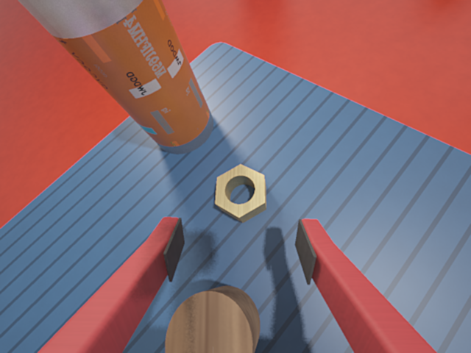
the bottle separation from fingertips	0.12 meters
vertical aim offset for the cylinder, gripper frame	0.04 meters down
end effector advance needed to reach the nut	0.07 meters
